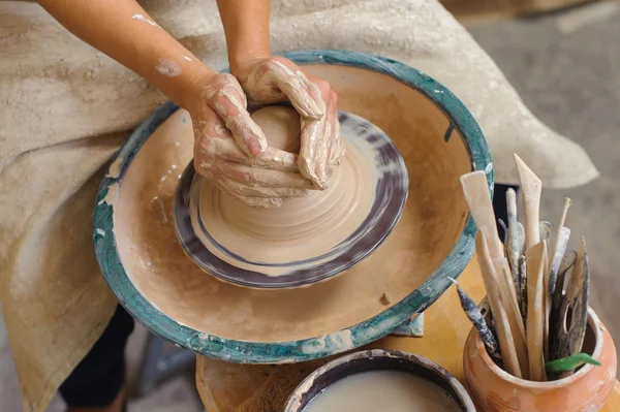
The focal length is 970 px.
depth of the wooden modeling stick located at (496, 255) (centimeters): 96
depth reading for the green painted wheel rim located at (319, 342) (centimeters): 102
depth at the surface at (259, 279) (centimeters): 112
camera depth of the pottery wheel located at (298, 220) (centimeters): 115
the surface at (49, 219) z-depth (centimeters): 129
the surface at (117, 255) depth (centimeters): 117
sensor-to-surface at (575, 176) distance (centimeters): 133
